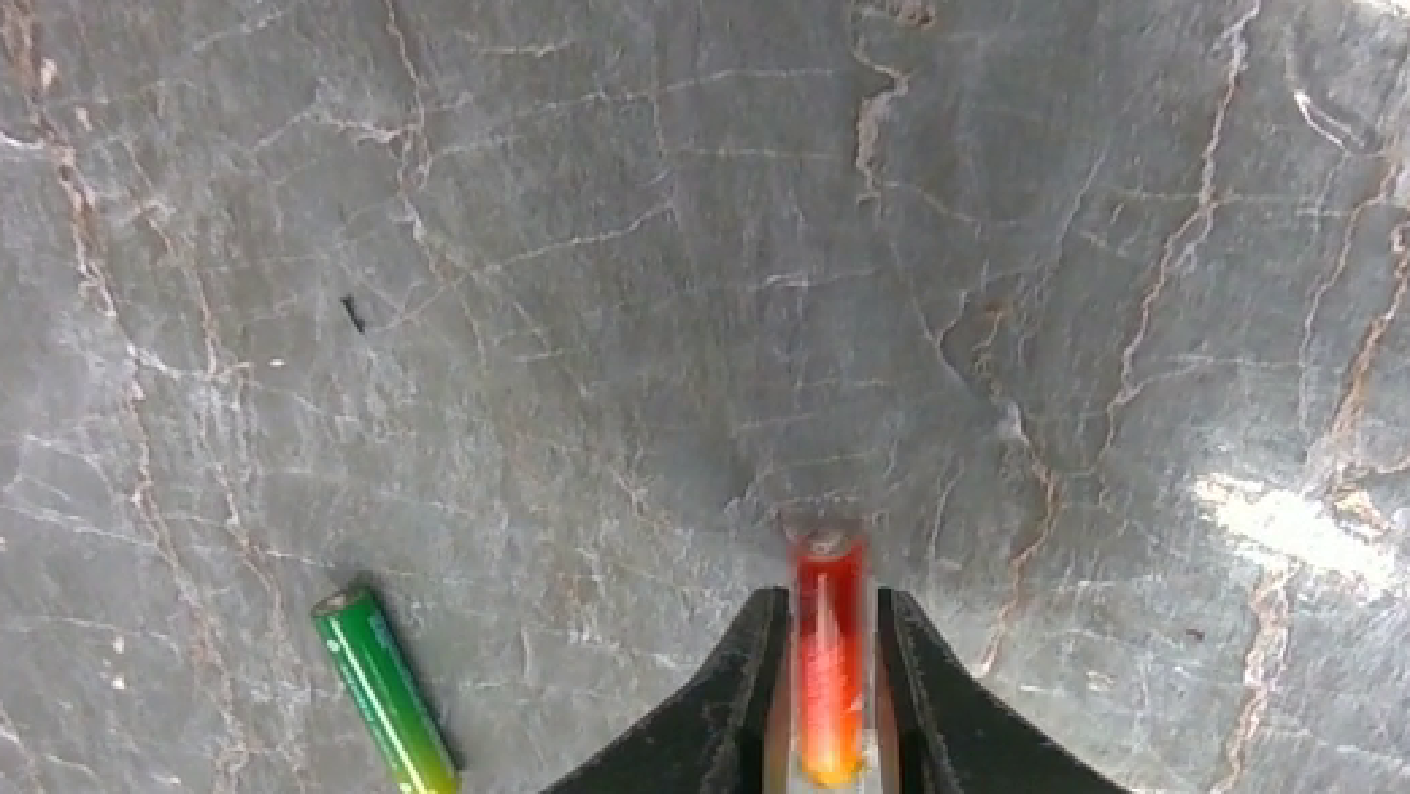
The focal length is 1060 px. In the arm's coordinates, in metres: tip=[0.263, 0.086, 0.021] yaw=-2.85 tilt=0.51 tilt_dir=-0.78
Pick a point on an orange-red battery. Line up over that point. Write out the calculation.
Orange-red battery: at (830, 557)
Going straight down, the gripper lands at: (844, 594)
Offset right in the image ≈ -0.003 m
Offset up in the image ≈ 0.004 m
Image right, in the arm's axes = (cos(yaw), sin(yaw)) = (cos(-2.85), sin(-2.85)) = (-0.958, -0.287)
Image up, in the arm's axes = (-sin(yaw), cos(yaw)) = (0.287, -0.958)
Move = offset right × image right + offset up × image up = -0.003 × (-0.958, -0.287) + 0.004 × (0.287, -0.958) = (0.004, -0.003) m
Target = tip + move = (0.263, 0.086) + (0.004, -0.003) = (0.267, 0.083) m
Distance to move = √(0.004² + (-0.003)²) = 0.005 m
Lined up already (within 0.02 m)? 0.005 < 0.02, so yes
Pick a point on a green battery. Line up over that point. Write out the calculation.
Green battery: at (349, 619)
Going straight down, the gripper lands at: (844, 594)
Offset right in the image ≈ -0.086 m
Offset up in the image ≈ -0.015 m
Image right, in the arm's axes = (cos(yaw), sin(yaw)) = (cos(-2.85), sin(-2.85)) = (-0.958, -0.287)
Image up, in the arm's axes = (-sin(yaw), cos(yaw)) = (0.287, -0.958)
Move = offset right × image right + offset up × image up = -0.086 × (-0.958, -0.287) + (-0.015) × (0.287, -0.958) = (0.078, 0.039) m
Target = tip + move = (0.263, 0.086) + (0.078, 0.039) = (0.341, 0.125) m
Distance to move = √(0.078² + 0.039²) = 0.087 m
Lined up already (within 0.02 m)? 0.087 ≥ 0.02, so no
